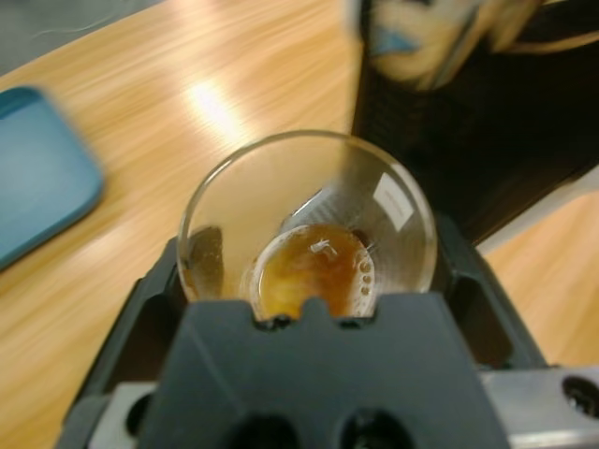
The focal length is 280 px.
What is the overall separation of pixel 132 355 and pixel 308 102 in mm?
239

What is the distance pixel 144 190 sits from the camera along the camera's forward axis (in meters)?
0.21

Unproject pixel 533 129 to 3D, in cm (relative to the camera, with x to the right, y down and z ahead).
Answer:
(6.5, -3.2, 7.8)

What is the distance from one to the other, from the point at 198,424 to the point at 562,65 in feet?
0.34

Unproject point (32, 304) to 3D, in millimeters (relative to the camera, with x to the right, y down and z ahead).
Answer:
(-175, 39, 173)

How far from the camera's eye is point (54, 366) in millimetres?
159

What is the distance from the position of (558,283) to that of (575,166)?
0.15m

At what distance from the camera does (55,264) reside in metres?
0.18

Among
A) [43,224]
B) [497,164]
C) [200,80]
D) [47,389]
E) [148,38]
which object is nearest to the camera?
[497,164]

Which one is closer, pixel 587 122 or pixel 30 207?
pixel 587 122

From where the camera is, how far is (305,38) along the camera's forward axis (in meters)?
0.28

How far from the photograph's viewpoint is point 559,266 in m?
0.19

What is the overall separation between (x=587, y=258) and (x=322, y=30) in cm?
31.2

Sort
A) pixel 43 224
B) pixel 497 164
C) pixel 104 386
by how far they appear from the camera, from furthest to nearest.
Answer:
pixel 43 224 > pixel 497 164 > pixel 104 386

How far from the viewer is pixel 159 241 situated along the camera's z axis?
191mm

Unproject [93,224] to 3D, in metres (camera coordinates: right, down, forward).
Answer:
(-0.151, -0.013, 0.196)

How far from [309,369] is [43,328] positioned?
205mm

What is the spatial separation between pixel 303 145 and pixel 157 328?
7.6 centimetres

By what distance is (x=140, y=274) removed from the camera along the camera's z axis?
0.18m

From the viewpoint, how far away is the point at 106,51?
271mm

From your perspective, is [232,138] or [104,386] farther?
[232,138]

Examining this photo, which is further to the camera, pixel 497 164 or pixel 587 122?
pixel 497 164

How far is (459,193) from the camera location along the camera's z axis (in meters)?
0.12
